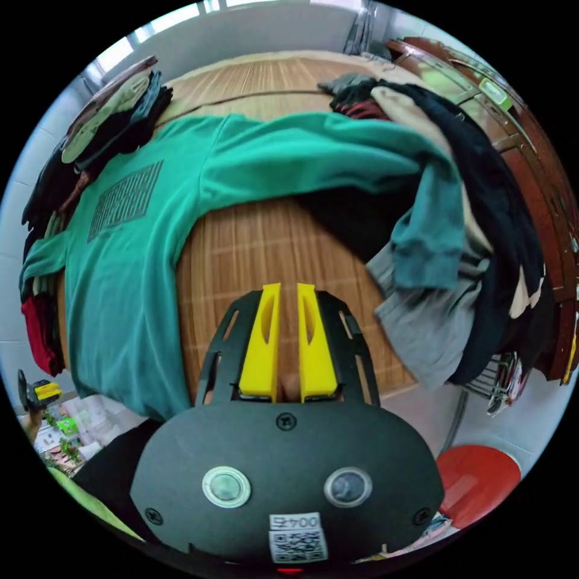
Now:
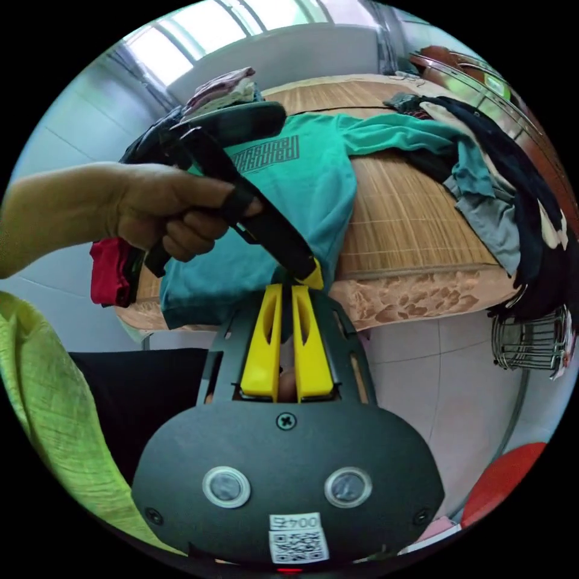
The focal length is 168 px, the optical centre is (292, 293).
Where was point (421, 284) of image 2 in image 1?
hidden
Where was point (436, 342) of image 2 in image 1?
hidden
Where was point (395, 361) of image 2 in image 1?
hidden
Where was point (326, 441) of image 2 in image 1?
on the gripper
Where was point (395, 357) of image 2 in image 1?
hidden
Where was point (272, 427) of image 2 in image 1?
on the gripper
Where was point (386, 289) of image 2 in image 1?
hidden
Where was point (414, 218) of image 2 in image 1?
[286, 340]
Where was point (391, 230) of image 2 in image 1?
hidden
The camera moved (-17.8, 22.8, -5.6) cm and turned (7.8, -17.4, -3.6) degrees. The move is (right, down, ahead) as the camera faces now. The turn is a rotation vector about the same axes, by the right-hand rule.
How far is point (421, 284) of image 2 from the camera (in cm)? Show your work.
In image 1: hidden, so can't triangulate
Depth ≈ 23.9 cm
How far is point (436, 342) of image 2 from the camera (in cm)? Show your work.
In image 1: hidden, so can't triangulate
Depth ≈ 62.6 cm
